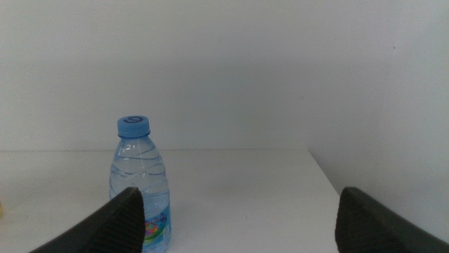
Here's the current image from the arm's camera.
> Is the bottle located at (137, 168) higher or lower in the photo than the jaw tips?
higher
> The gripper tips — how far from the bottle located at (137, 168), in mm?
224mm
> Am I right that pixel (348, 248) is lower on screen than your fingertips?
yes
